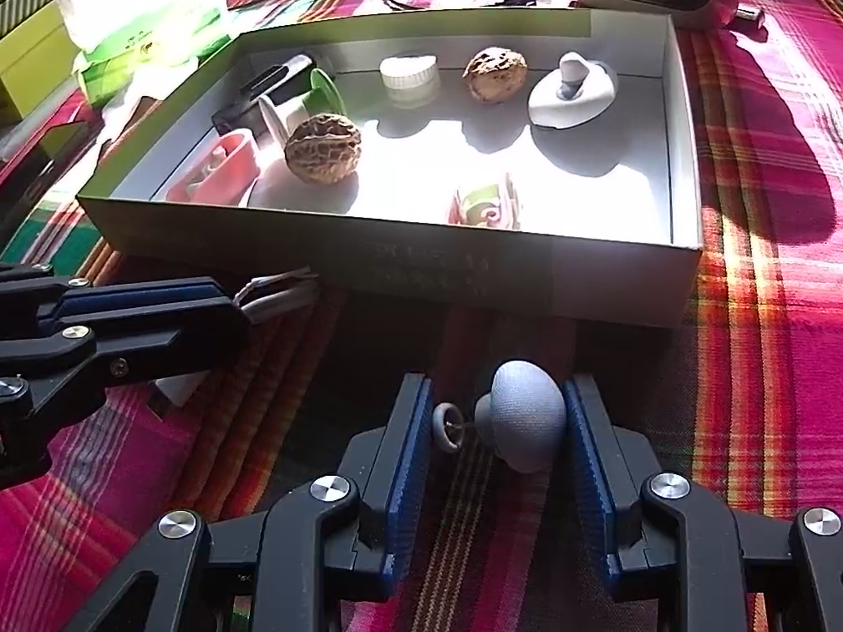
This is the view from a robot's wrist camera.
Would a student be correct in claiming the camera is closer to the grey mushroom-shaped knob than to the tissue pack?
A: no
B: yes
B: yes
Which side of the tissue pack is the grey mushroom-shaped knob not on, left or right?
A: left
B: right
A: left
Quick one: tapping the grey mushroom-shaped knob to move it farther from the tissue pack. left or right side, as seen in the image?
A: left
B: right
A: left
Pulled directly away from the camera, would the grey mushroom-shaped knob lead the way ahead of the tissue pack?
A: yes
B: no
B: no
